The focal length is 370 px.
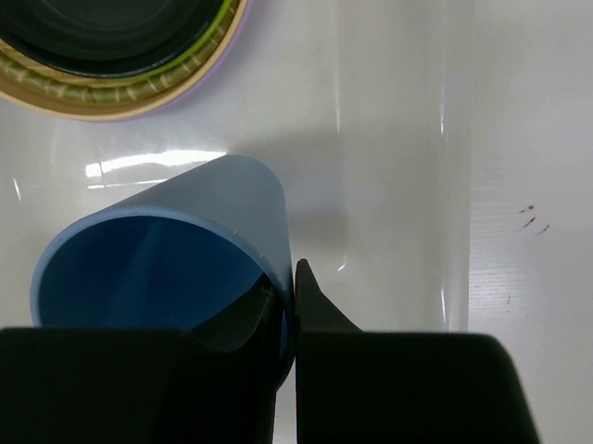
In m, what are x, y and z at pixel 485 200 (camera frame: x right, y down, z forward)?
(0.136, -0.014, 0.272)

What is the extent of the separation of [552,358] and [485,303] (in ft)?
0.283

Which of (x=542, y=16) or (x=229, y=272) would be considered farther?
(x=542, y=16)

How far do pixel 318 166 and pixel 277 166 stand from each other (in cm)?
2.9

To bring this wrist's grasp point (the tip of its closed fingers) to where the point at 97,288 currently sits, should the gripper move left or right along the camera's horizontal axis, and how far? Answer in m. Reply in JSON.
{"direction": "left", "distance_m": 0.074}

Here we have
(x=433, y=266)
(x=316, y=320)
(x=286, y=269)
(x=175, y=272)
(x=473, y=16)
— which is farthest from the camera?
(x=433, y=266)

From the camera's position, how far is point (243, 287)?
0.196 meters

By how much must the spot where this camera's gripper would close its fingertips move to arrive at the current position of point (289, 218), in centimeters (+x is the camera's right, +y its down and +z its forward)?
(-0.5, -1.9, 12.1)

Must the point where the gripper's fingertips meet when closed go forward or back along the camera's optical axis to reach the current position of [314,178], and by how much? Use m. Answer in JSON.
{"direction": "forward", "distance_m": 0.114}

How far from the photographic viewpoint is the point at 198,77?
0.694 ft

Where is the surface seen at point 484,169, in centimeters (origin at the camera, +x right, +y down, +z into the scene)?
(13.2, -3.6, 26.5)

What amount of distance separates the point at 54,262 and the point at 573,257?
34.1 cm

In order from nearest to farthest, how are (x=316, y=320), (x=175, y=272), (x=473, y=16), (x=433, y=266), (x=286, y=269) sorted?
(x=316, y=320)
(x=286, y=269)
(x=175, y=272)
(x=473, y=16)
(x=433, y=266)

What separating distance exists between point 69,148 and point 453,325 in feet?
1.062

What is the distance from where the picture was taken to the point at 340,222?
273 millimetres

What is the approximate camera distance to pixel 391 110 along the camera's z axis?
0.828 ft

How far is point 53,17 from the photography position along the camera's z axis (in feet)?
0.661

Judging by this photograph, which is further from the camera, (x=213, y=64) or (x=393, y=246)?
(x=393, y=246)

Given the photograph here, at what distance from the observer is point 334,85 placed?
24.5 centimetres

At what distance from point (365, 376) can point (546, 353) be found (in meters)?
0.361

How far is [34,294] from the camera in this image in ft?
0.375

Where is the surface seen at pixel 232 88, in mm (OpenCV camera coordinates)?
(-49, -88, 244)

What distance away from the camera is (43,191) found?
0.260 meters

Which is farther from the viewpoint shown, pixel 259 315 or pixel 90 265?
pixel 90 265

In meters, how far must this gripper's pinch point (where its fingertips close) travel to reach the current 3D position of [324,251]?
0.132

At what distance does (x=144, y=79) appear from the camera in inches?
8.28

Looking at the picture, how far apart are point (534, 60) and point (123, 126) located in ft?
0.935
